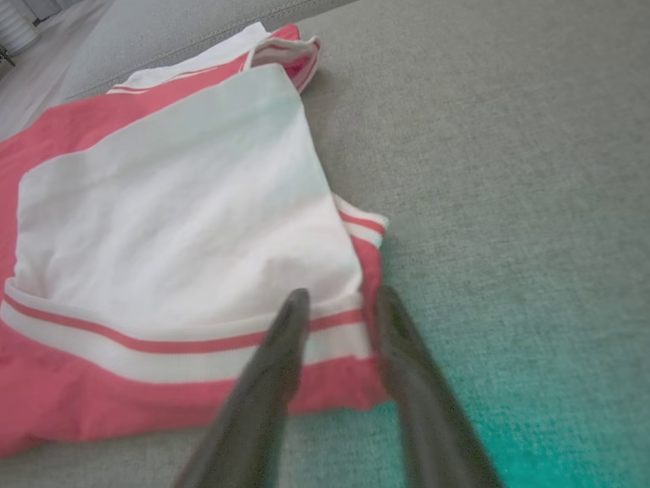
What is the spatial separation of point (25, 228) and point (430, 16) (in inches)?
9.47

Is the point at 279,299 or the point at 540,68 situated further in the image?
the point at 540,68

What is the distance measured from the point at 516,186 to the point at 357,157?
0.212 feet

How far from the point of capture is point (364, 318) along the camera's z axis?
0.095m

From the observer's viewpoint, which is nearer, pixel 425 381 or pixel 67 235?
pixel 425 381

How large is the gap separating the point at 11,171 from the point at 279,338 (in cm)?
26.9

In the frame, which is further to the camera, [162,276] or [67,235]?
[67,235]

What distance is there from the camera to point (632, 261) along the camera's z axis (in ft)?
0.314

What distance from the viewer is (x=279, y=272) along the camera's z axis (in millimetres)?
106

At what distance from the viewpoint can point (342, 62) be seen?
20.4 cm

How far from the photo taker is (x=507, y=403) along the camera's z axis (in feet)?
0.283

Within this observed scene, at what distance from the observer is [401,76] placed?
17.8cm

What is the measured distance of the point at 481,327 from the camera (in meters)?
0.098

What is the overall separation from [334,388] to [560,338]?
66 millimetres

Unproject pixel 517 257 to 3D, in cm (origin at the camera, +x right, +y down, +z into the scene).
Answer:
(6.2, 0.4, 10.7)

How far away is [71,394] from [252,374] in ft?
0.274

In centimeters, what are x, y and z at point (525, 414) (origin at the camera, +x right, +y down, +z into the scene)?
(5.3, 4.5, 8.4)

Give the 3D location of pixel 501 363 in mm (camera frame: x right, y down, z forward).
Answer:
(50, 34, 92)

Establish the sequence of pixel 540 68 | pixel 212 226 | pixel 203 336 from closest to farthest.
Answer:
pixel 203 336
pixel 212 226
pixel 540 68

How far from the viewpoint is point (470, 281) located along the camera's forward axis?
107 mm

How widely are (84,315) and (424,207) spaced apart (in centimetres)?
12.8

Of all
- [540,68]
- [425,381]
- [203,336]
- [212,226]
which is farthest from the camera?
[540,68]

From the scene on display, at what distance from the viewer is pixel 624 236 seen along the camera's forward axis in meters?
0.100
